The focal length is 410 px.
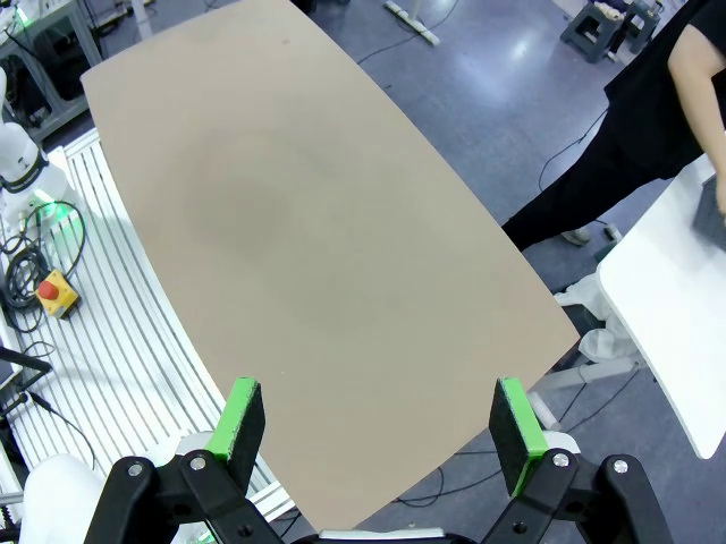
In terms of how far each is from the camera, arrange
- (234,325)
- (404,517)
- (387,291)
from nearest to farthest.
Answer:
(234,325)
(387,291)
(404,517)

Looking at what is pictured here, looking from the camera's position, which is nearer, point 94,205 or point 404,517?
point 94,205

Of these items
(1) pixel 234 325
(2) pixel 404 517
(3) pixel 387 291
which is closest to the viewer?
(1) pixel 234 325

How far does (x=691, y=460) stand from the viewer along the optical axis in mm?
1535

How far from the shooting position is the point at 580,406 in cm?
158.1

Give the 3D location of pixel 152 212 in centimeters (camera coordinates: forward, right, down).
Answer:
(70.2, -40.1, -12.9)

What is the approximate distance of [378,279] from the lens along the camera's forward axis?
712mm

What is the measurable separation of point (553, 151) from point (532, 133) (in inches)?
5.99

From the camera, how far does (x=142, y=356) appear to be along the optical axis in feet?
2.448

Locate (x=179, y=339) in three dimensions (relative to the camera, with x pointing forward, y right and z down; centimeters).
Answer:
(76.9, -37.3, 12.0)

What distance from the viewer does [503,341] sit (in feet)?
2.309

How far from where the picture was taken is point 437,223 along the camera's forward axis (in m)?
0.762

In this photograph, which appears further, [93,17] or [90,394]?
[93,17]

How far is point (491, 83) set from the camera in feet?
7.051

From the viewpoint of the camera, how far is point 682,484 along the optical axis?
4.885ft

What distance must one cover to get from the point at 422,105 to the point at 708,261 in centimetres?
158.5

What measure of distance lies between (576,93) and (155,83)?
2.514 meters

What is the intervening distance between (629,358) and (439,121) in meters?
1.503

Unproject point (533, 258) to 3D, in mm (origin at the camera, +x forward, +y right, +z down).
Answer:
(1793, 785, -99)

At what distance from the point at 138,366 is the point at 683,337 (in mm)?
1218

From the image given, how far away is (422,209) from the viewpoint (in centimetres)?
76.9

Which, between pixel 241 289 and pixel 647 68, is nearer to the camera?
pixel 241 289

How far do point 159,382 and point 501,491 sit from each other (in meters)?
1.365
